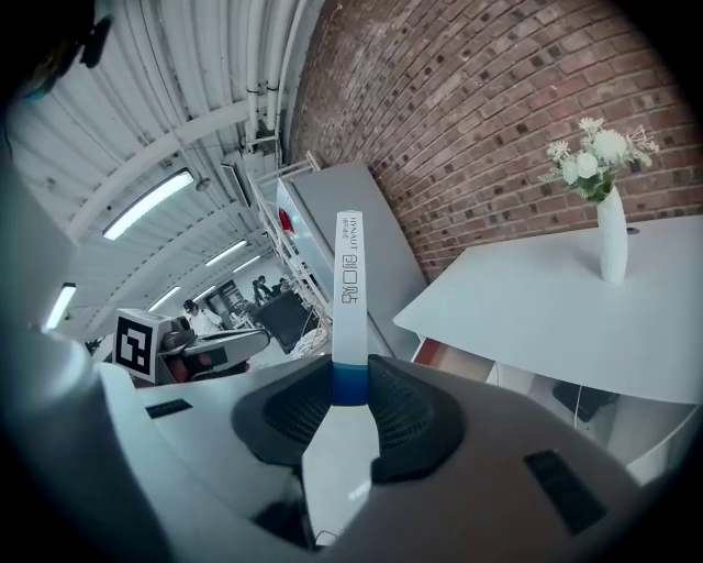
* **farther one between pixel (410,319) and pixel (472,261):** pixel (472,261)
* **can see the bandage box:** Yes.
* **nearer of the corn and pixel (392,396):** Corn not found.
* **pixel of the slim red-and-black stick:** Not visible.
